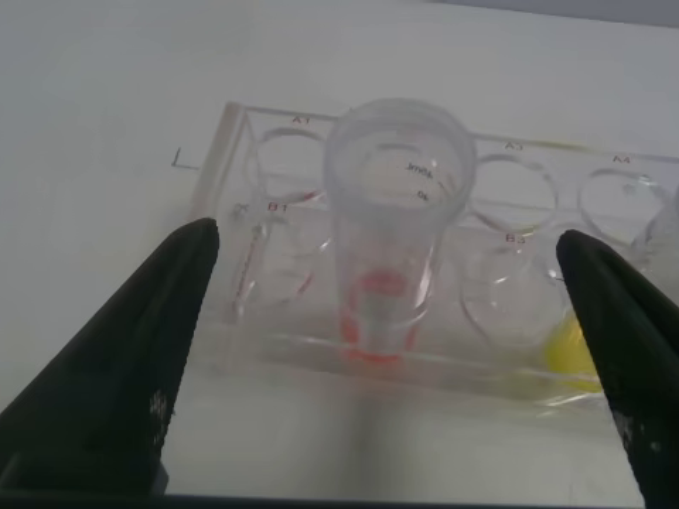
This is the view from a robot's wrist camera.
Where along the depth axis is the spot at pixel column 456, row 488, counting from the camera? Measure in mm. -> ~166 millimetres.
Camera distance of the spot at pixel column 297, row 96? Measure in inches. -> ~10.3 inches.
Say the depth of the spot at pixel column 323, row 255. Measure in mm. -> ~208 millimetres.
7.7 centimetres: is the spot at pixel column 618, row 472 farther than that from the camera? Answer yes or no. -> Yes.
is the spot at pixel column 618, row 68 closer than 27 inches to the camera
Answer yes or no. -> Yes.
